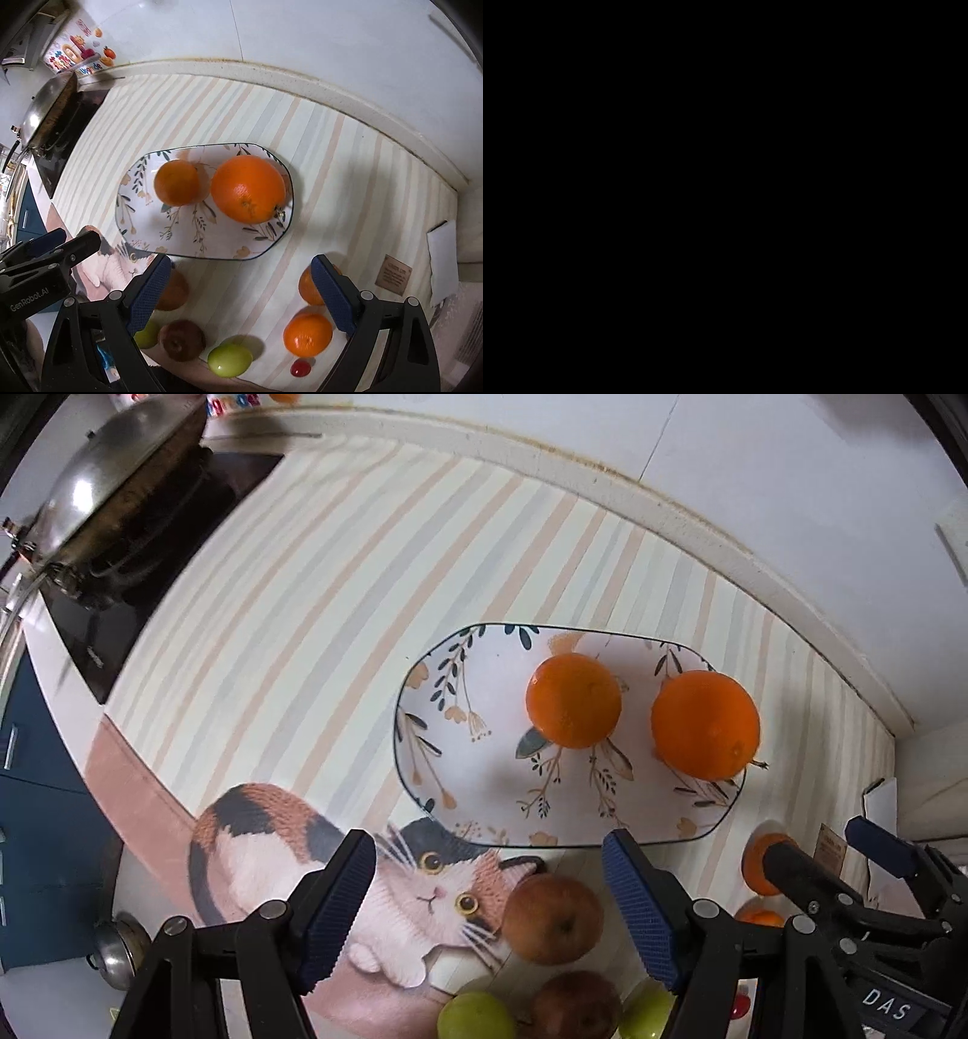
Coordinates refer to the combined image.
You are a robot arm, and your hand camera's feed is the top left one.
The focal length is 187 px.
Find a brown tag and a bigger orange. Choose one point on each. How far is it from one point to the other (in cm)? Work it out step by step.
Brown tag: at (393, 275), depth ≈ 20.2 cm
Bigger orange: at (248, 189), depth ≈ 18.3 cm
Gap across the image ≈ 26.4 cm
Depth gap = 20.2 − 18.3 = 1.9 cm
Total distance = √(gap across the image² + depth gap²) = √(26.4² + 1.9²) = 26.5 cm
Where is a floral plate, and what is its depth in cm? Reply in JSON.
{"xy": [187, 238], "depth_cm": 25.3}
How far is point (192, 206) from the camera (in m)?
0.27
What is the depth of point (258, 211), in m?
0.19
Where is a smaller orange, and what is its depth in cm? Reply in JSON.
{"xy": [178, 182], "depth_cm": 22.5}
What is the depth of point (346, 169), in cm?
25.1
